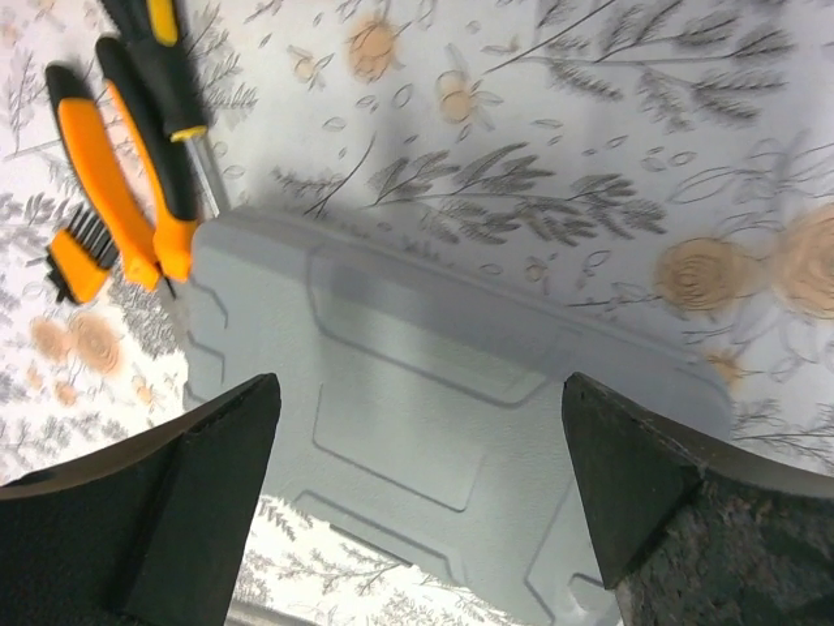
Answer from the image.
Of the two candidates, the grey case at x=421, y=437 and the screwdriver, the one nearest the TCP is the grey case.
